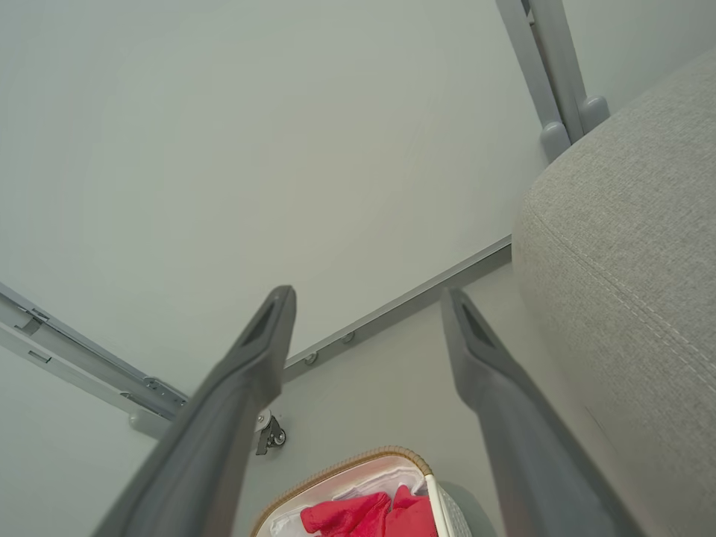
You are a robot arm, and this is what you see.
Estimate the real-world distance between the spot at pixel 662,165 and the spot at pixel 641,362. 13.9 cm
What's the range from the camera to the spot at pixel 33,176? 54.5 cm
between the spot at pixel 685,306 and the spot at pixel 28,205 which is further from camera The spot at pixel 28,205
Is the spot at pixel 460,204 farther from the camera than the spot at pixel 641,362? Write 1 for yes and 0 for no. 1
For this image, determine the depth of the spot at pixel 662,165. 25.1 cm
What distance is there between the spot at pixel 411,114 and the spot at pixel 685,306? 44.9 cm
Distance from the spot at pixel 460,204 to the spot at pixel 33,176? 69.5 cm
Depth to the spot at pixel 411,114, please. 55.5 cm
